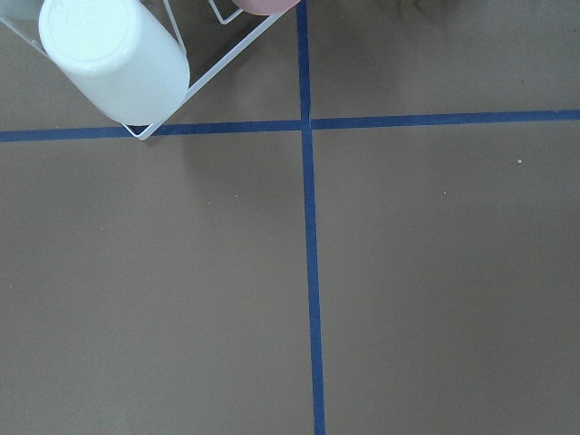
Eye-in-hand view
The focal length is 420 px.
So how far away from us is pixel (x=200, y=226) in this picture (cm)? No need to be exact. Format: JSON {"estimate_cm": 39}
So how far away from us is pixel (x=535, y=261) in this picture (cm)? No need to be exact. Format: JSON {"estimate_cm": 39}
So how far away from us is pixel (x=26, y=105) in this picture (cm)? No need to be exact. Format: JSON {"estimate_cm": 40}
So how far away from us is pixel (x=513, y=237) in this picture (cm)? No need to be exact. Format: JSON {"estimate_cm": 39}
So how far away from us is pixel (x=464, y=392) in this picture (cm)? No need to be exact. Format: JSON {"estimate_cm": 39}
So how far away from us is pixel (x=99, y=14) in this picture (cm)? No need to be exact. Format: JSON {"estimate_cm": 23}
